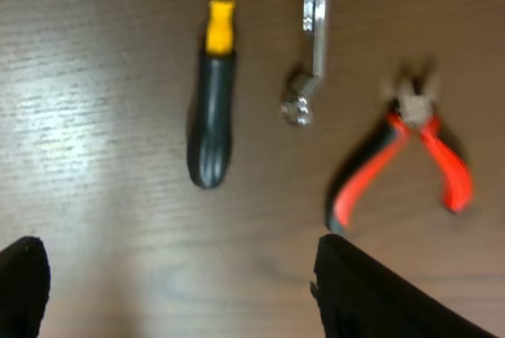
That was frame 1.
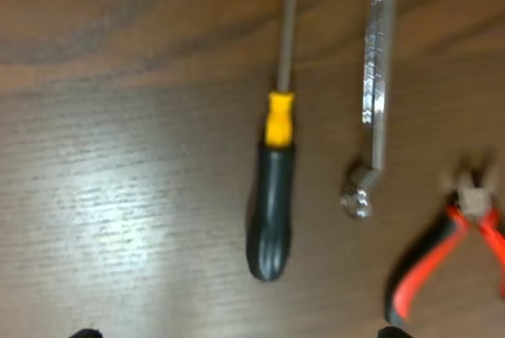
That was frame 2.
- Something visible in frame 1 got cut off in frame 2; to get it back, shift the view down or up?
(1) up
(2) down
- 2
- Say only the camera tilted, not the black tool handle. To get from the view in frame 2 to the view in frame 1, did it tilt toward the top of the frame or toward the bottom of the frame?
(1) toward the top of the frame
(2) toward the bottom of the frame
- 2
